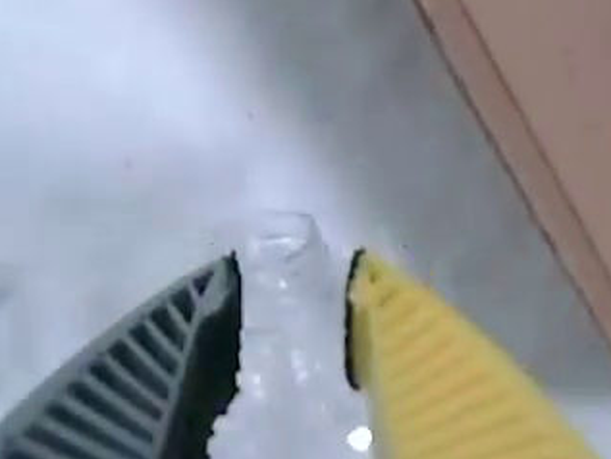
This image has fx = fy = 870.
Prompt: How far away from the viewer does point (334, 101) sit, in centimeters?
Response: 15 cm

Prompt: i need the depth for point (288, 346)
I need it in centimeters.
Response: 17 cm

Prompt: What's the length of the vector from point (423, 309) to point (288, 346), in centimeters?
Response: 5 cm

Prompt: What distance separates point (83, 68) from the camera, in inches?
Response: 6 in

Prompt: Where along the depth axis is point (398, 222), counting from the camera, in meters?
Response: 0.16 m

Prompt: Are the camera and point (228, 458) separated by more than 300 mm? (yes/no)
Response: no

